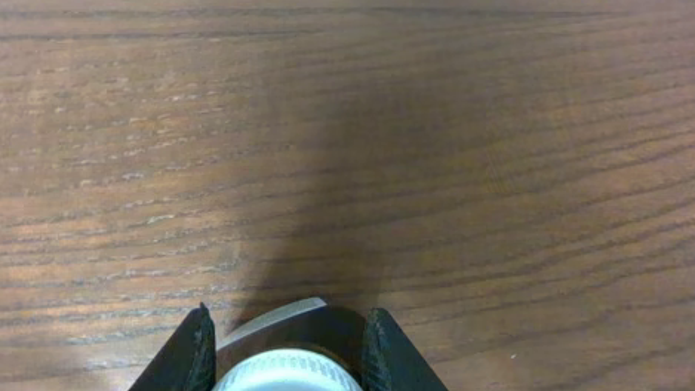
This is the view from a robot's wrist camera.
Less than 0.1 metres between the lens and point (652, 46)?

Nope

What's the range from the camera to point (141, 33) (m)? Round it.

0.19

